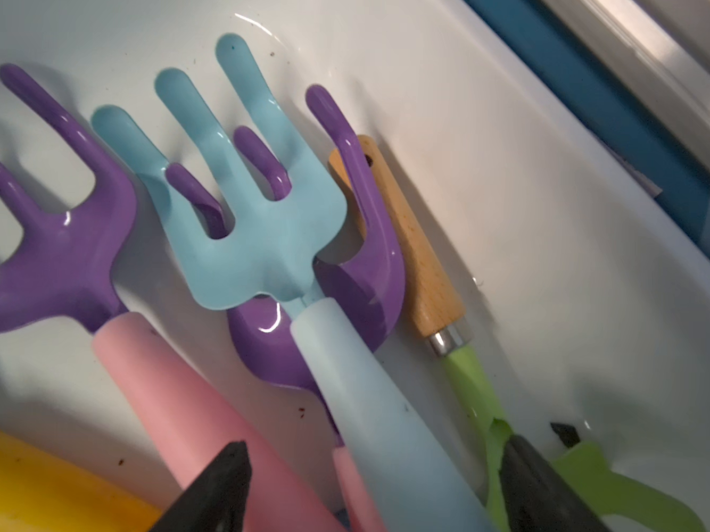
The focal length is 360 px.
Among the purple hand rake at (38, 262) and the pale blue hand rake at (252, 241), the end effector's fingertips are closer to the pale blue hand rake.
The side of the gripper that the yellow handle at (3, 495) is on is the left.
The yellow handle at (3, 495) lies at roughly 105 mm from the camera.
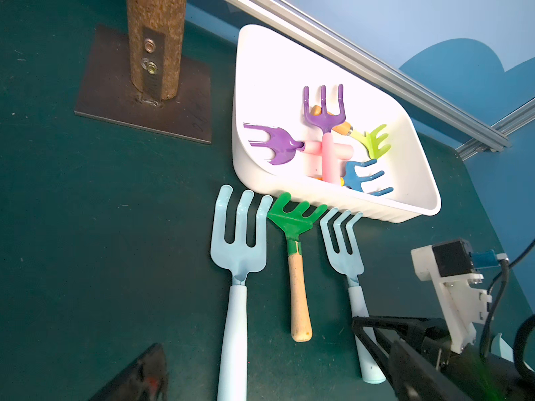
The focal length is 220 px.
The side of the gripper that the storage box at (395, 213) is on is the right.
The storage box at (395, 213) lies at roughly 341 mm from the camera.
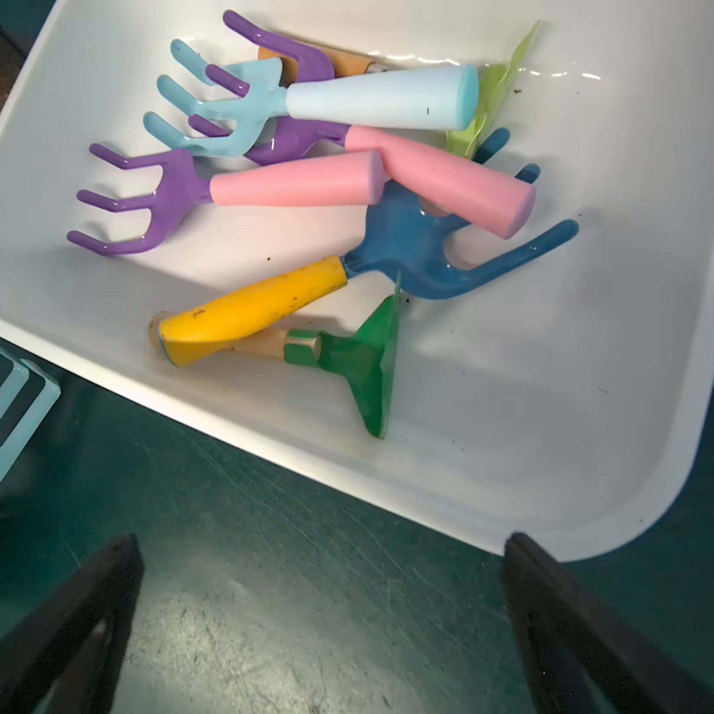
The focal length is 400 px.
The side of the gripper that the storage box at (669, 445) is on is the right.
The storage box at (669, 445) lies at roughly 126 mm from the camera.
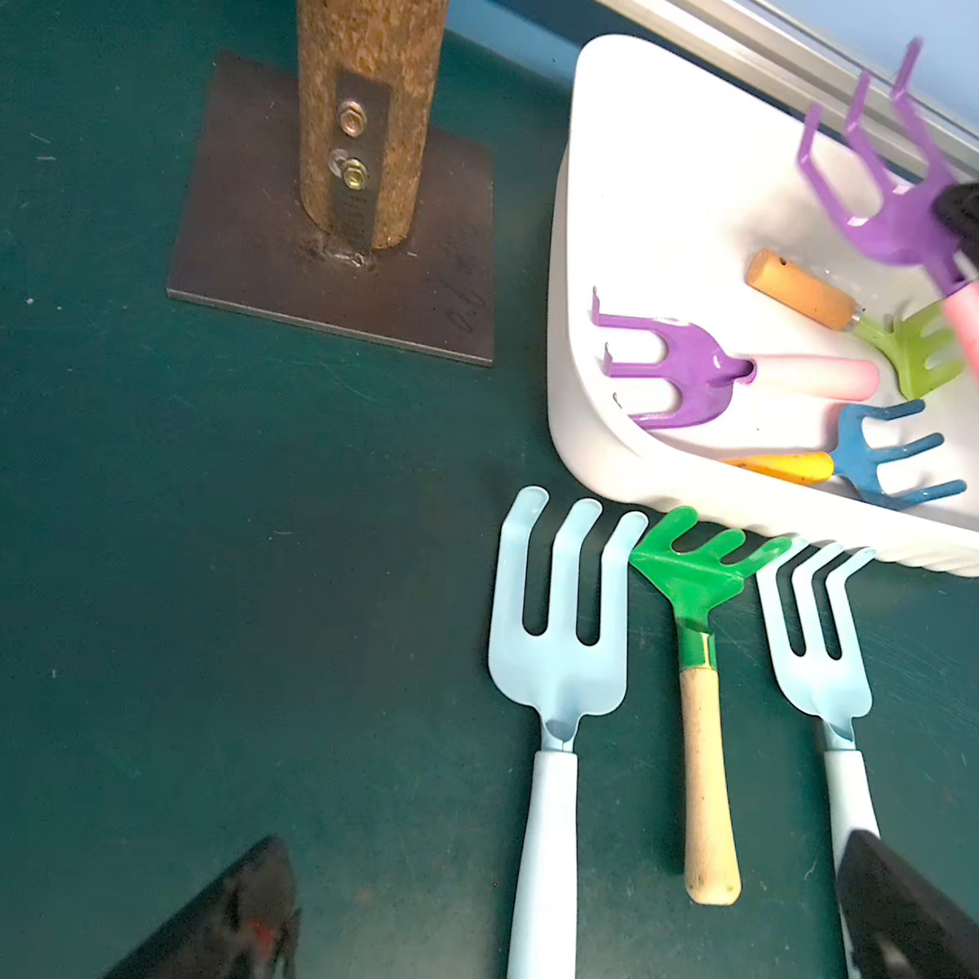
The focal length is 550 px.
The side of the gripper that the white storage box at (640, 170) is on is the right.
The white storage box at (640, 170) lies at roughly 343 mm from the camera.
